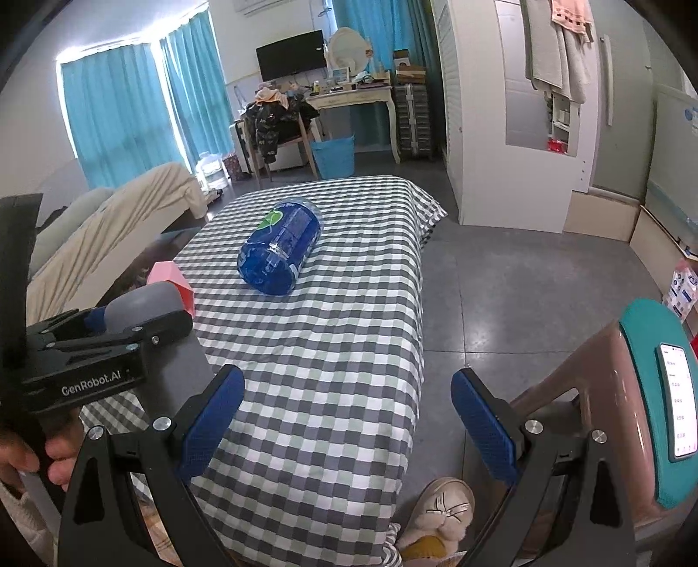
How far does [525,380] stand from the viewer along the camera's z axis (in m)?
0.626

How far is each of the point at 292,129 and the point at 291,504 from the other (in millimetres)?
2028

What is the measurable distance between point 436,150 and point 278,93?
1423mm

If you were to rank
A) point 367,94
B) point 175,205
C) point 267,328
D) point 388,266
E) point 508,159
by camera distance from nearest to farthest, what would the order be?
point 267,328 < point 388,266 < point 508,159 < point 175,205 < point 367,94

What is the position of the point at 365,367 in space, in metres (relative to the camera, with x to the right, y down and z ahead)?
(0.013, 0.057, 0.201)

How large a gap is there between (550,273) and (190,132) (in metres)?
4.091

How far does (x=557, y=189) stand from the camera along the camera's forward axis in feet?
3.106

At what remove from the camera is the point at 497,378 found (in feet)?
2.147

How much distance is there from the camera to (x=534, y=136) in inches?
33.44

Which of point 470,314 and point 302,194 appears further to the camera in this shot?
point 470,314

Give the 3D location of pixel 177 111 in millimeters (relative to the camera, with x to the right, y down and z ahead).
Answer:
(-2308, -2447, 2449)

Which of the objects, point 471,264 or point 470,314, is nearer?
point 470,314

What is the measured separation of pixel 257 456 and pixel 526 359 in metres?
0.801

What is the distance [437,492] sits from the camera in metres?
0.417

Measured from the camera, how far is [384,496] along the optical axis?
132mm

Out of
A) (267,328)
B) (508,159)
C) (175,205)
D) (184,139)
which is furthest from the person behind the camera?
(184,139)

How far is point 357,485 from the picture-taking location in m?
0.137

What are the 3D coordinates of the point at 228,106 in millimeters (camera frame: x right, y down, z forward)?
(-1460, -2262, 2449)

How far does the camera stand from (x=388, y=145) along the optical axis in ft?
7.783

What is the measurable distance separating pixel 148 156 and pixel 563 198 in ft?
13.073

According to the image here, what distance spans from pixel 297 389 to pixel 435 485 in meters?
0.488

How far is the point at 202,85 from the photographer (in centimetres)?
223.6

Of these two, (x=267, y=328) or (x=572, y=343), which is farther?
(x=572, y=343)
